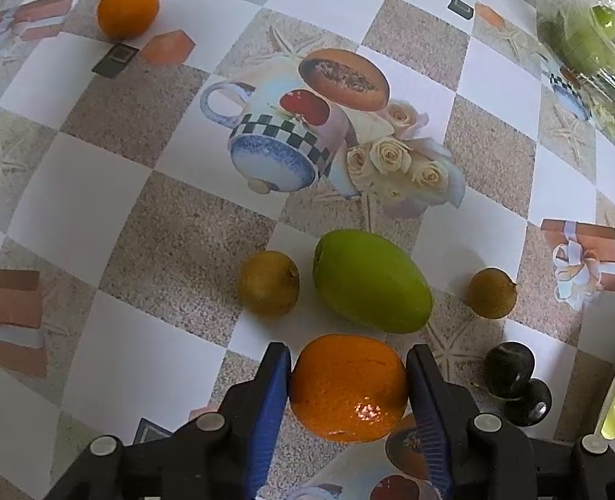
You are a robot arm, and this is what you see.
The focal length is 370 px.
Compared with the surface at [233, 409], the surface at [451, 229] is farther from the lens by 0.095 m.
